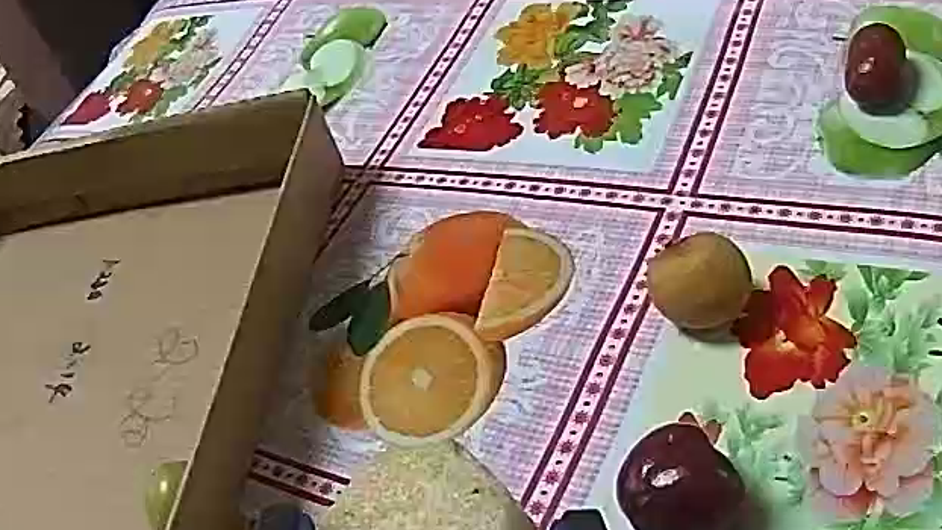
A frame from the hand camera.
Which is horizontally closer to the image's left edge, the dark red fruit located at [874, 64] or the brown pear?
=> the brown pear
If you rotated the image a half turn, which side of the dark red fruit located at [874, 64] would the dark red apple be on, left or right?
=> right
On which side should I place a label so it sits over the dark red apple, right or left?
=> right
Starting at the middle of the photo, does the path to the brown pear head towards or away from the right border?
=> towards
If this photo were printed as a transparency, would the tray located at [159, 177] appear on the left or right when viewed face-down?
=> right
